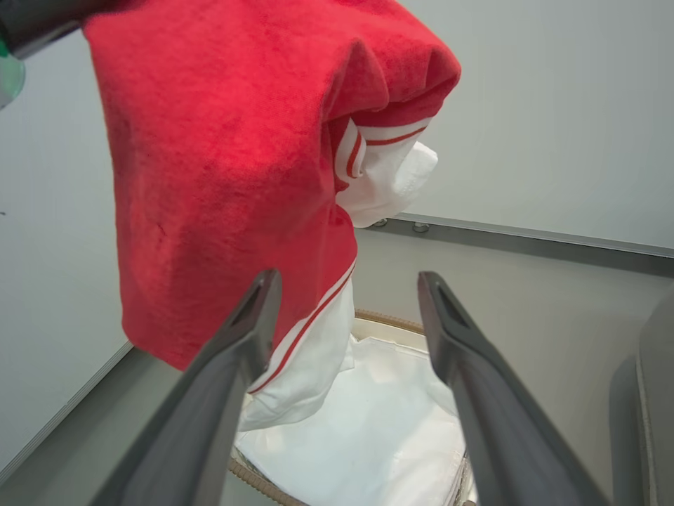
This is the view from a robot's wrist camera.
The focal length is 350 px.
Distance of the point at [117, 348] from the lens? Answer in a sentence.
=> In this image, the depth of the point at [117, 348] is roughly 58.6 centimetres.
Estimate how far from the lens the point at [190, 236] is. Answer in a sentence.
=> The camera sees the point at [190, 236] at a depth of 12.5 centimetres.
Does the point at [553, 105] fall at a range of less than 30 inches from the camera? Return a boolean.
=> True
